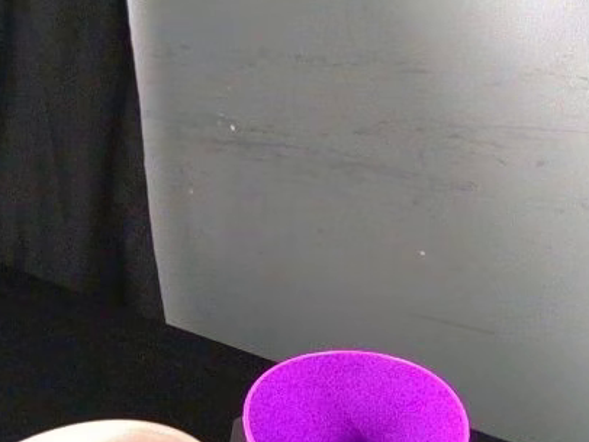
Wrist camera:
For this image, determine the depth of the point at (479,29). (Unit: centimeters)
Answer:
67 cm
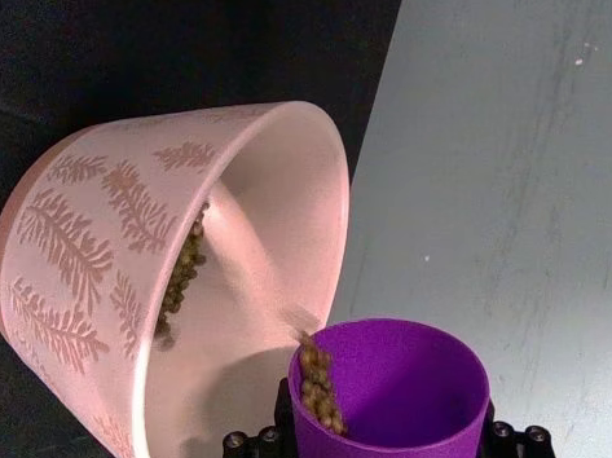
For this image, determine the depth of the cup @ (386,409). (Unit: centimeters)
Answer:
17 cm
